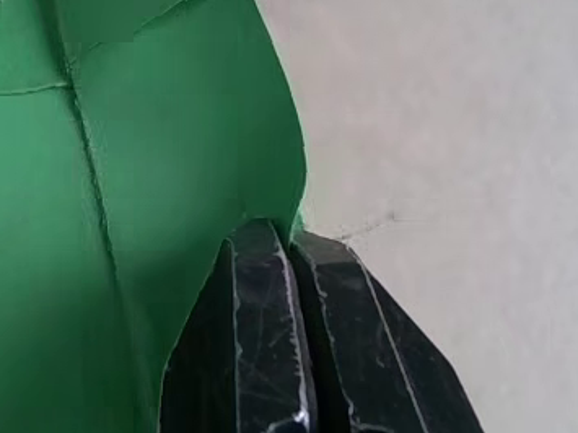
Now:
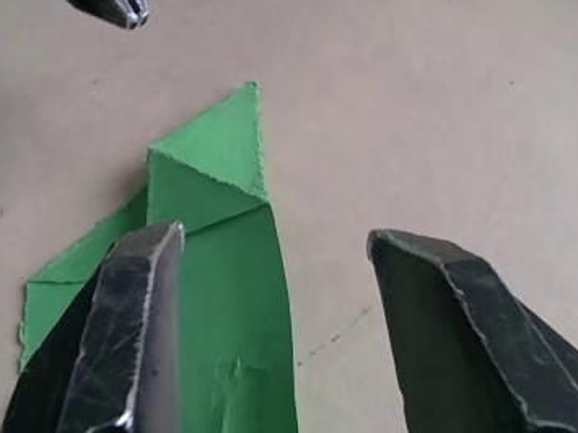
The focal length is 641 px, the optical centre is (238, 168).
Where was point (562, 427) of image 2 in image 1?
on the gripper
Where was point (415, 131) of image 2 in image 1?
[523, 21]
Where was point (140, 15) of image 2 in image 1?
out of view
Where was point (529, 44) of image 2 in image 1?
out of view
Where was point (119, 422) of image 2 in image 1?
on the gripper
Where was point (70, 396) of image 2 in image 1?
on the gripper
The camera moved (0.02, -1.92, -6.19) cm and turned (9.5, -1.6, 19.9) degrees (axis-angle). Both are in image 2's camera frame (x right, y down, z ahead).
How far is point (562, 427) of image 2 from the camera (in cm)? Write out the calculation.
Match in image 1: it moves with the camera, so can't triangulate
Estimated depth ≈ 6.0 cm
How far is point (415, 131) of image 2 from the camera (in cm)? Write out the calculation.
Match in image 1: (523, 21)
Lens distortion: small
Corrected for the turn = (523, 21) rotated by (-9.5, 1.6, -19.9) degrees = (486, 38)
Parallax in y = 38 − 131 = -93 px
Pixels from centre = 38 − 168 = -130 px
Depth = (focal length × move down − pixels from centre × move ahead) ÷ parallax = (641 × (-1.92) − (-130) × (-6.19)) ÷ (-93) = (-1230.72 − 804.7) ÷ (-93) = -2035.42 ÷ (-93) = 21.9 cm
